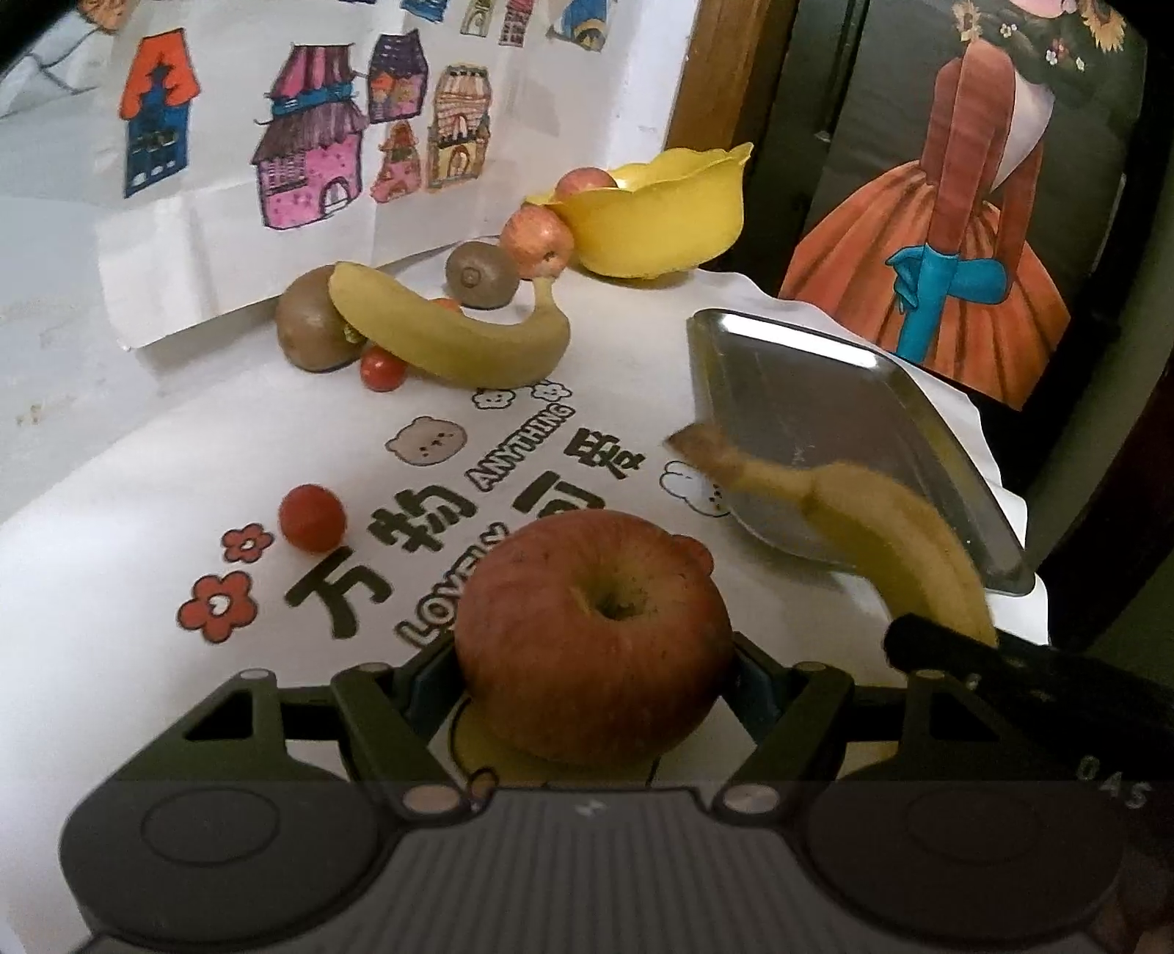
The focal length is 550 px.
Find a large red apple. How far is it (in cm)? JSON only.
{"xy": [595, 632], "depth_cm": 11.3}
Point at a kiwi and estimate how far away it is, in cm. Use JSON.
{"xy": [481, 276], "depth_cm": 35.5}
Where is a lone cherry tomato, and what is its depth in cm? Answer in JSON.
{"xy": [312, 518], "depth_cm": 17.5}
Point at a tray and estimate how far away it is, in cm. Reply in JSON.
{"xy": [844, 412], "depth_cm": 36.7}
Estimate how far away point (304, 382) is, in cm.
26.3
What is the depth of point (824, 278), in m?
0.792
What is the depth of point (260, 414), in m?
0.235
